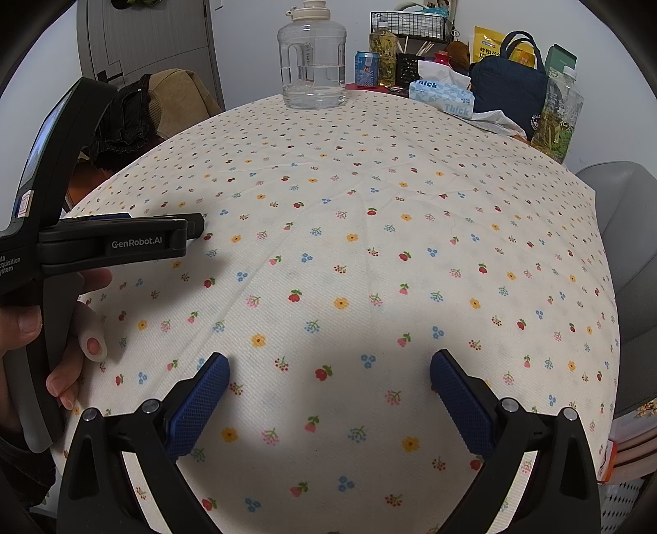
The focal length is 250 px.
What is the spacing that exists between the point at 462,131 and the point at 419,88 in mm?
159

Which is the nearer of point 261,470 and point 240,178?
point 261,470

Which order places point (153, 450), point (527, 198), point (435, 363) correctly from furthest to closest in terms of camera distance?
1. point (527, 198)
2. point (435, 363)
3. point (153, 450)

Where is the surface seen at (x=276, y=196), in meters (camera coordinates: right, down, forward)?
(-0.042, -0.070, 0.195)

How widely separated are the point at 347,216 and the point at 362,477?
0.160 meters

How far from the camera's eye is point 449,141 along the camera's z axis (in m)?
0.287

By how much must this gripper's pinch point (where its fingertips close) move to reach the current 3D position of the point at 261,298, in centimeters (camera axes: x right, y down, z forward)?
(-3.8, -2.7, 0.8)

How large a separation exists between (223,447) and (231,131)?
1.289ft

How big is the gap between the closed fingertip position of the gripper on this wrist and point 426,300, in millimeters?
60

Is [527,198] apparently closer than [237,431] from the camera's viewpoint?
No

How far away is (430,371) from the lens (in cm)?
10.8

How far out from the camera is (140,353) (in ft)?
0.375

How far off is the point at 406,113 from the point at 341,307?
409mm

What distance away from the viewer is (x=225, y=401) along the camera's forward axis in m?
0.102

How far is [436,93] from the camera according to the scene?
366 millimetres

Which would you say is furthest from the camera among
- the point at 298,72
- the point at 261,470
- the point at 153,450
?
the point at 298,72

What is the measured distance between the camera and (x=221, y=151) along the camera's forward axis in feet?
0.877

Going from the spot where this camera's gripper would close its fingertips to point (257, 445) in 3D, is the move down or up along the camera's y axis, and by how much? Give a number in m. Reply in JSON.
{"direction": "down", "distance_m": 0.035}

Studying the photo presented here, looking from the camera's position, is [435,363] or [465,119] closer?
[435,363]

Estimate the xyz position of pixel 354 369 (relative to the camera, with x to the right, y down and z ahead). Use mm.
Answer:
(12, 41, 112)

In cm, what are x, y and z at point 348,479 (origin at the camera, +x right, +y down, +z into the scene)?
(0.9, 8.2, 8.1)

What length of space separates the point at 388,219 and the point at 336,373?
0.114 m

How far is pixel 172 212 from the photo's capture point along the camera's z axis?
193mm

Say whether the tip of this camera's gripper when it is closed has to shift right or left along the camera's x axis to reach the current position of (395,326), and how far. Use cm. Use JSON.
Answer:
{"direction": "right", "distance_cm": 3.3}

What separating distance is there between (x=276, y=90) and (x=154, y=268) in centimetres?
140.4

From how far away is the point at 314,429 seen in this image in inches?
3.77

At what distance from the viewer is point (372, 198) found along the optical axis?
190 millimetres
